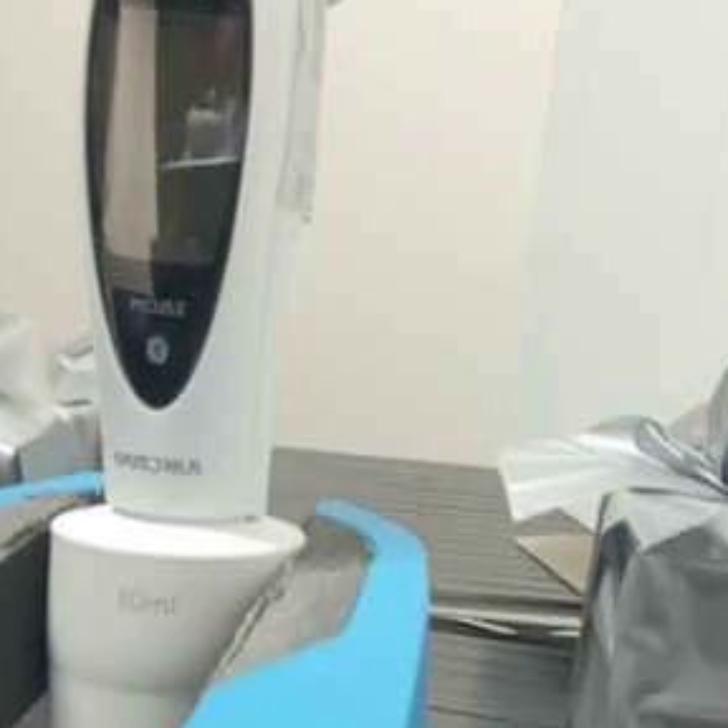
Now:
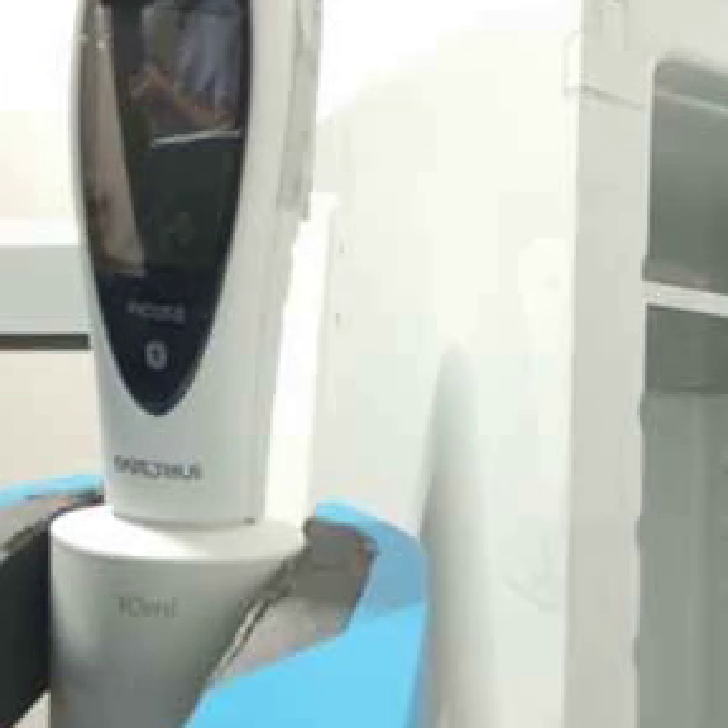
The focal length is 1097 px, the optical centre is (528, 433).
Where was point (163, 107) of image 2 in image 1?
moved
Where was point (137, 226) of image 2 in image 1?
moved
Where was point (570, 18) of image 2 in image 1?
out of view
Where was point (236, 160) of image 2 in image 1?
moved
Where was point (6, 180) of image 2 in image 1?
out of view
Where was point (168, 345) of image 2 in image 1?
moved
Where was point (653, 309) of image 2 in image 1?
out of view
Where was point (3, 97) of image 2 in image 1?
out of view
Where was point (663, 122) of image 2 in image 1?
out of view
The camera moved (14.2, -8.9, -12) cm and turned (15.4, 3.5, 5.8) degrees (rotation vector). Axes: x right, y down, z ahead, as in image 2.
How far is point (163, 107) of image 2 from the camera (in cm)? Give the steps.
Same point in image 1: it moved, so can't triangulate
Estimated depth ≈ 10.8 cm
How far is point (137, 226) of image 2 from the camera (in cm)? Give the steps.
Same point in image 1: it moved, so can't triangulate
Estimated depth ≈ 11.1 cm
